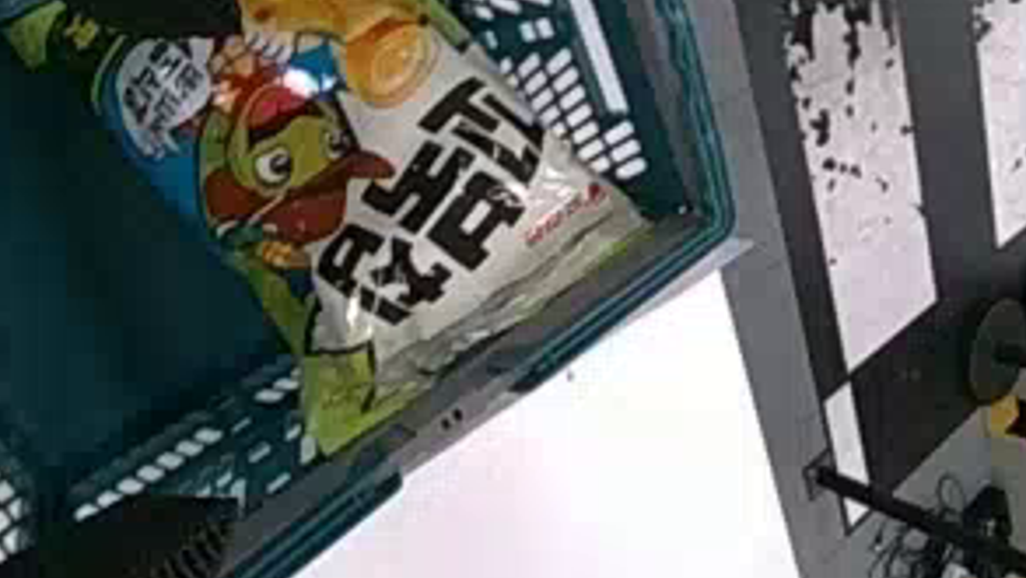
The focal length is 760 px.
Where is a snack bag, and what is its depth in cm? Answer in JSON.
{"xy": [334, 138], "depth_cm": 29.1}
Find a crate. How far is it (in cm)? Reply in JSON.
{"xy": [99, 383], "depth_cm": 34.5}
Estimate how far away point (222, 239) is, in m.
0.288
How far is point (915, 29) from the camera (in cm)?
186.1
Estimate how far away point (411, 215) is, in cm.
28.5
